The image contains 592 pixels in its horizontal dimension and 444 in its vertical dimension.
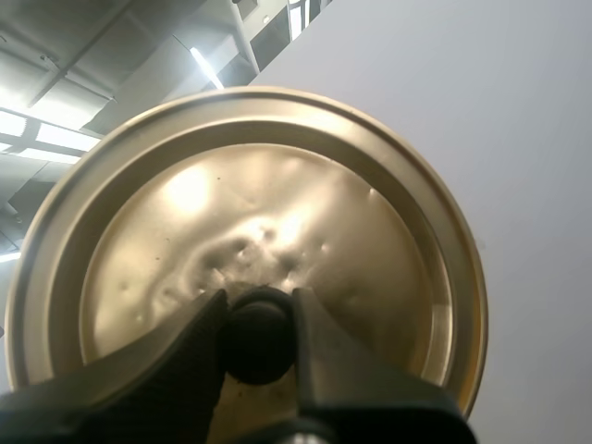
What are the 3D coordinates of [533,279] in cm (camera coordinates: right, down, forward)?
(27.0, 6.9, 41.7)

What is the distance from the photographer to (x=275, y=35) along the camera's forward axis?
255.8 centimetres

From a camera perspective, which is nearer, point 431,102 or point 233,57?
point 431,102

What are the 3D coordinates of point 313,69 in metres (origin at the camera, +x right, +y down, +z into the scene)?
(0.012, -0.168, 0.398)

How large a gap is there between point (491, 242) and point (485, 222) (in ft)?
0.082

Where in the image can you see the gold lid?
(277, 203)

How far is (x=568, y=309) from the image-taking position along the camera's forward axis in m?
0.420

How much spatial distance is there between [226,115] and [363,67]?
297 mm

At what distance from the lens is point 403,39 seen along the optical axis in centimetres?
39.8

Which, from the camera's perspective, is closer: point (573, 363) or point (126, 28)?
point (573, 363)

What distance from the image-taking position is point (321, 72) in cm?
39.9

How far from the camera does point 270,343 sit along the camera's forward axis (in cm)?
11.1

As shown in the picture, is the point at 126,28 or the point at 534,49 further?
the point at 126,28

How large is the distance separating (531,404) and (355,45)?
18.48 inches

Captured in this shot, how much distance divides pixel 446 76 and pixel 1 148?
1.480 metres

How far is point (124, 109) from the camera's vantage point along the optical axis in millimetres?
1903

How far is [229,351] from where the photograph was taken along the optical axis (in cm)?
11.2

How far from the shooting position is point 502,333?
1.380ft
